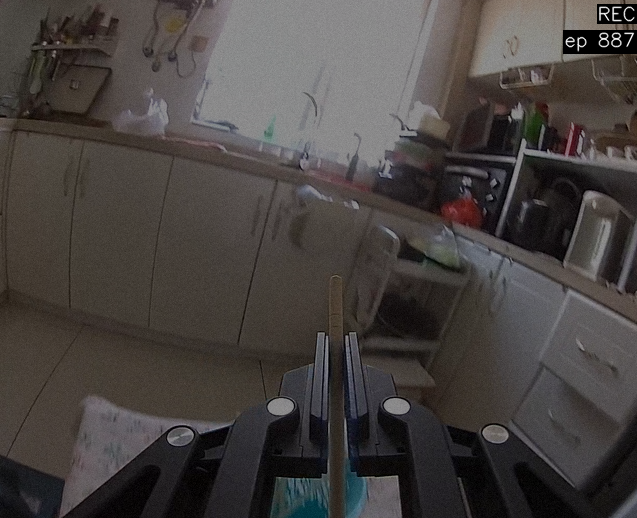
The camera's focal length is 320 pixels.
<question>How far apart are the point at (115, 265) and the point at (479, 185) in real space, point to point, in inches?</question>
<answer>63.5 inches</answer>
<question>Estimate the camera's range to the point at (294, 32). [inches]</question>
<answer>56.6 inches</answer>
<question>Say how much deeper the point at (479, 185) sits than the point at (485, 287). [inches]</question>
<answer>12.8 inches</answer>
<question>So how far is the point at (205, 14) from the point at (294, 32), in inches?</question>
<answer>19.5 inches</answer>
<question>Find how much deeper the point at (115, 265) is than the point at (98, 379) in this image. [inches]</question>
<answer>6.7 inches</answer>
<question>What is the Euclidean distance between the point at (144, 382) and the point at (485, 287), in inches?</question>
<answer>49.9 inches</answer>
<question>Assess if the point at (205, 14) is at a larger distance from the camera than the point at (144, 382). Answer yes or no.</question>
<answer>Yes</answer>
